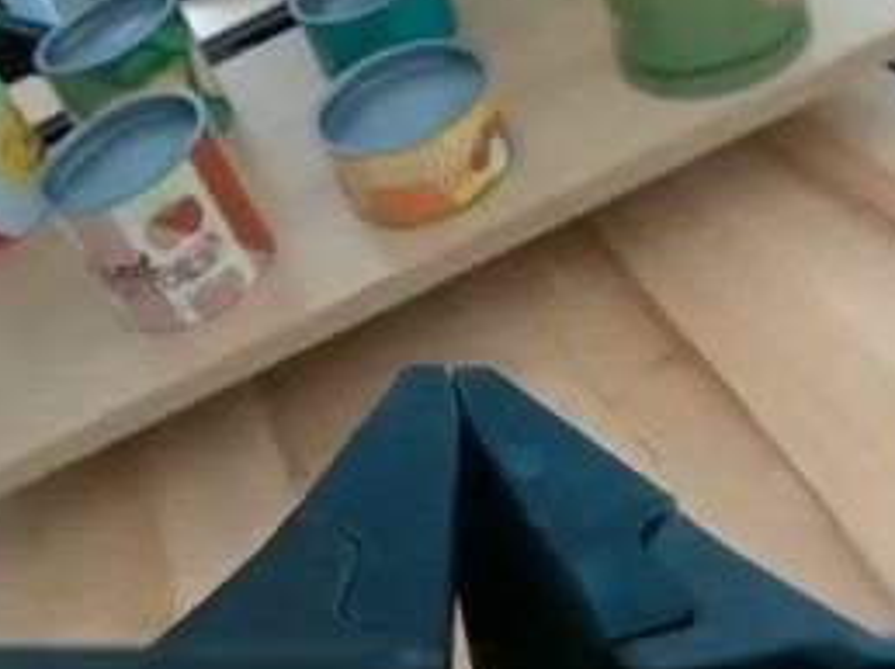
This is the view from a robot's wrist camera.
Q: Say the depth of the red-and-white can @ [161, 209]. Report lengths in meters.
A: I'd estimate 0.367 m.
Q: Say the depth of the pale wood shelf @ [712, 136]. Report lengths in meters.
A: I'd estimate 0.377 m.
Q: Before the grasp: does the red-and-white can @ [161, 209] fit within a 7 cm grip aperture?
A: Yep
